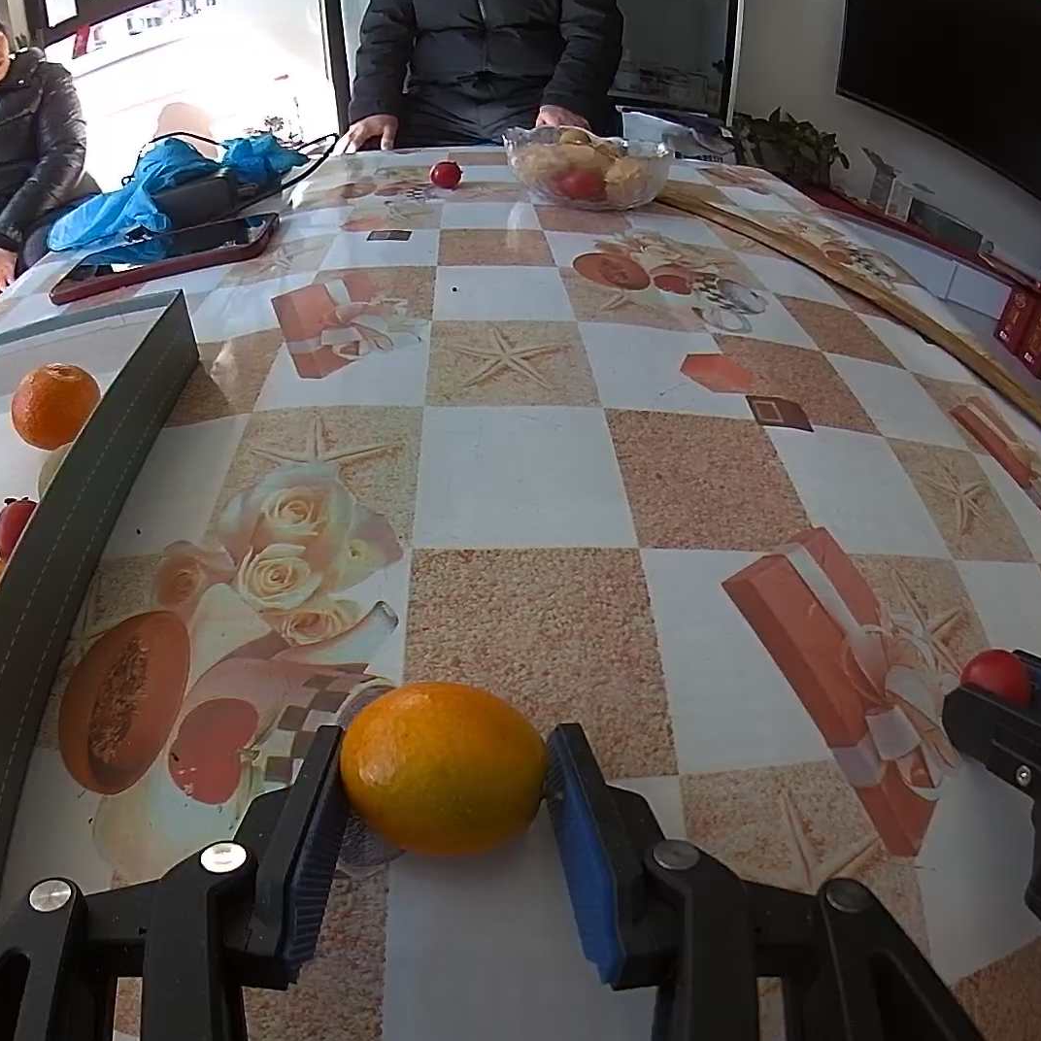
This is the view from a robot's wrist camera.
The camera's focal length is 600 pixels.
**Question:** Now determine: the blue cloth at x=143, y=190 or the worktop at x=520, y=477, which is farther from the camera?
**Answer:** the blue cloth

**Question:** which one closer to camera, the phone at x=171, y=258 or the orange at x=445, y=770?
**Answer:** the orange

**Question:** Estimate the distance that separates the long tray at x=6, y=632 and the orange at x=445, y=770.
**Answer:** 11 centimetres

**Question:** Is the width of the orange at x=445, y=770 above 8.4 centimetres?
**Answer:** no

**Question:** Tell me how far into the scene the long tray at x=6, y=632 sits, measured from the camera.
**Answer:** 12 centimetres

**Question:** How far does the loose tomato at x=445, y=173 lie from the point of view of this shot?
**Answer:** 37 centimetres

